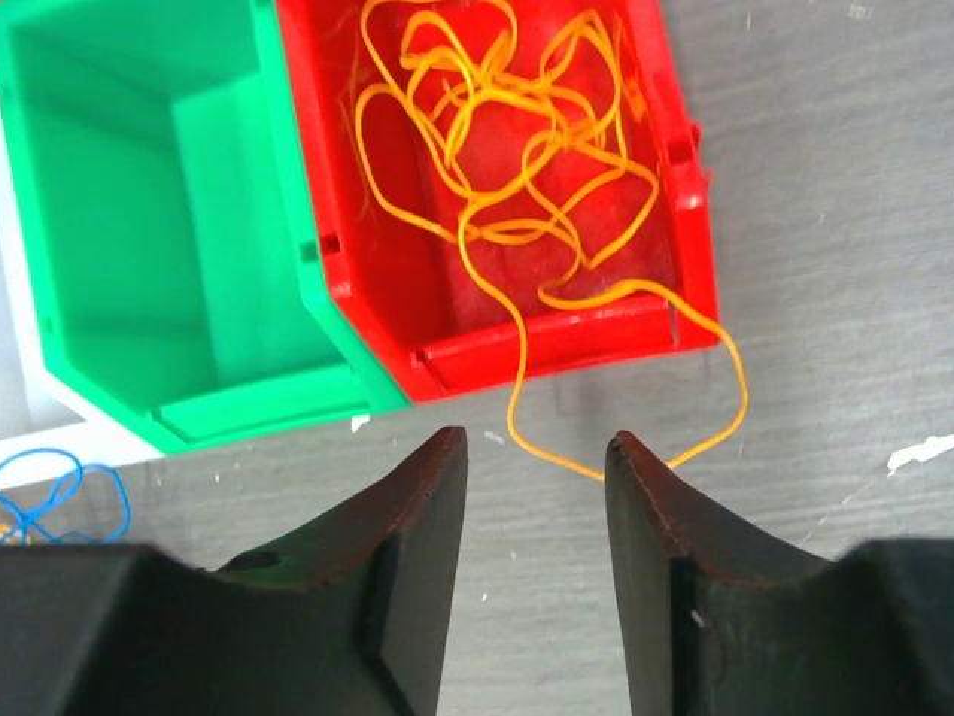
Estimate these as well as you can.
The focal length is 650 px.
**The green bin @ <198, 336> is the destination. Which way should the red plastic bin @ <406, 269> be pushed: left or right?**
left

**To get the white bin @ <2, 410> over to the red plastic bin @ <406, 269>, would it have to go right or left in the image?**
right

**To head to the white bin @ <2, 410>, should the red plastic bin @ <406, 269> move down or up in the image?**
down

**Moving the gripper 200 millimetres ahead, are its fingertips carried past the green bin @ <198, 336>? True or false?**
true

